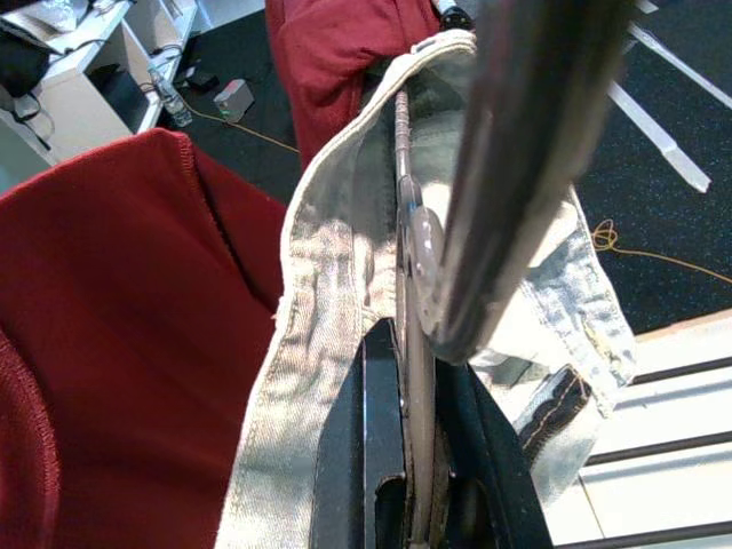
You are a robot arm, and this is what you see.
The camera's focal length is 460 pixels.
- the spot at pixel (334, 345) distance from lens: 12 cm
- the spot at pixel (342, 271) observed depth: 12 cm
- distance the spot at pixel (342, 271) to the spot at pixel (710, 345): 88 cm
